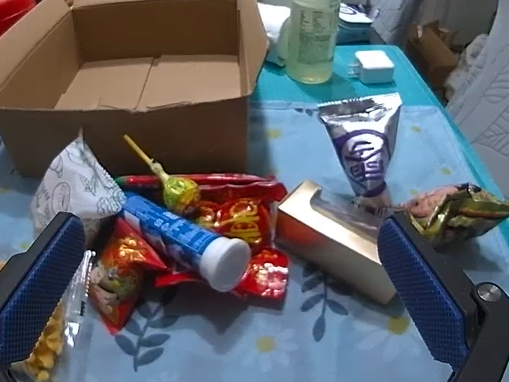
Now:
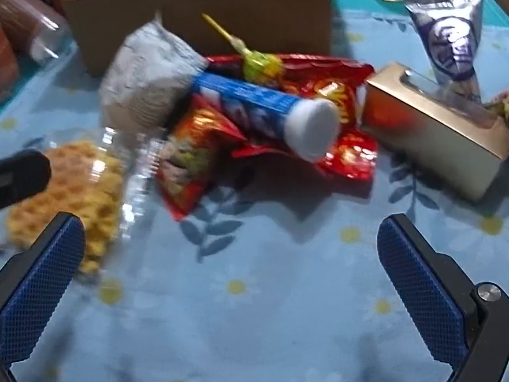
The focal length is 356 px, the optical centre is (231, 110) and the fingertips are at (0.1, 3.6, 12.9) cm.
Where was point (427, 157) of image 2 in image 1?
[337, 268]
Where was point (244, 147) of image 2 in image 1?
[166, 274]
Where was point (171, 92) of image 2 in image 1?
[96, 221]
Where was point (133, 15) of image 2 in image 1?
[57, 128]
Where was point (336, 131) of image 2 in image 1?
[247, 262]
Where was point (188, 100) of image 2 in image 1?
[112, 224]
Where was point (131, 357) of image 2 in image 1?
out of view
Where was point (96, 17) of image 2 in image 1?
[22, 124]
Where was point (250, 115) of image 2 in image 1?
[169, 249]
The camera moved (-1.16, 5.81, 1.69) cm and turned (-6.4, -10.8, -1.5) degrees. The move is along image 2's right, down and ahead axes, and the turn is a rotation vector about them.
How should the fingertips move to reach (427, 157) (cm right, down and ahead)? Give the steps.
Same point in image 1: (337, 268)
Lens distortion: too large to triangulate
Depth by eye ≈ 19.4 cm
Right of the camera ≈ 12.1 cm
Down from the camera ≈ 2.9 cm
Offset = (right, down, depth) − fingertips = (12.1, 2.9, 19.4) − (0.1, 3.6, 12.9) = (12.0, -0.7, 6.5) cm
Between the fingers? no
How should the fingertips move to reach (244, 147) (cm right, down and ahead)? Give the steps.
Same point in image 1: (166, 274)
Lens distortion: too large to triangulate
Depth by eye ≈ 20.6 cm
Right of the camera = (x − centre x) × depth / focal length = (244 − 231) × 20.6 / 356 = 0.8 cm
Down from the camera = (y − centre y) × depth / focal length = (147 − 110) × 20.6 / 356 = 2.1 cm
Offset = (right, down, depth) − fingertips = (0.8, 2.1, 20.6) − (0.1, 3.6, 12.9) = (0.7, -1.5, 7.7) cm
Between the fingers? no
